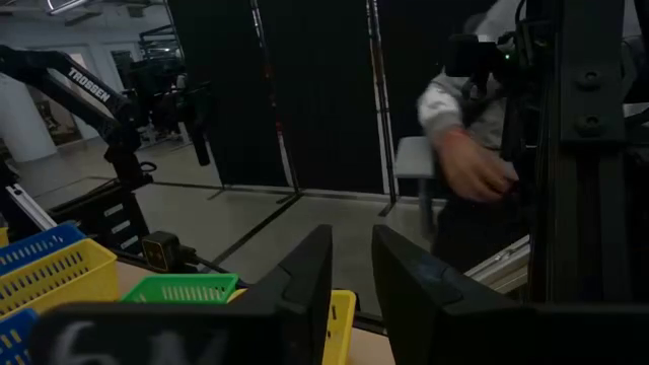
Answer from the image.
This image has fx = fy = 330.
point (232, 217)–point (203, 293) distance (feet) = 7.5
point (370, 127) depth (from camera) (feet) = 7.3
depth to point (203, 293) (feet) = 1.1
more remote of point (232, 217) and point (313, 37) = point (232, 217)
